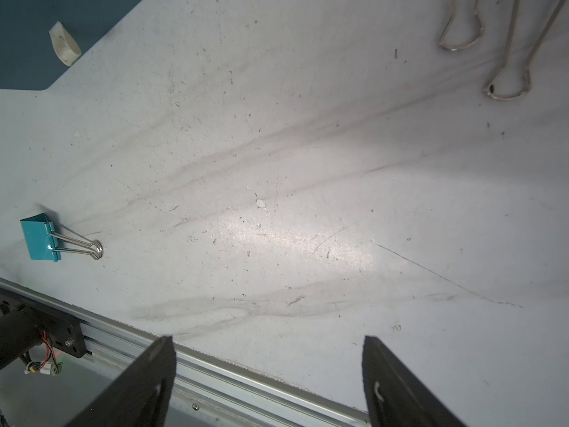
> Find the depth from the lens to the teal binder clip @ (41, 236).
Roughly 0.285 meters.
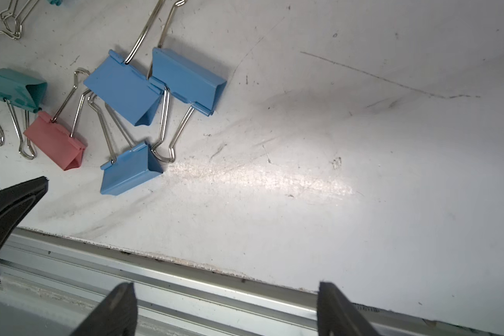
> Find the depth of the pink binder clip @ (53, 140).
Roughly 0.230 meters.
